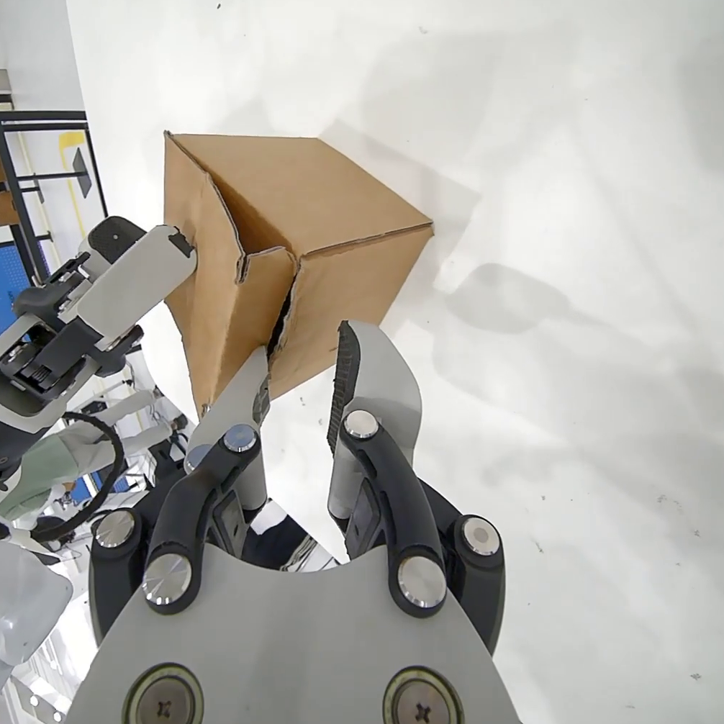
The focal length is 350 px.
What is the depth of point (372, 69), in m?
0.14
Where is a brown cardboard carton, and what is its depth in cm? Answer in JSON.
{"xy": [304, 242], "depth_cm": 10.8}
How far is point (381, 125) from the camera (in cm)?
14.8
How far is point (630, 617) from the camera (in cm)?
14.0
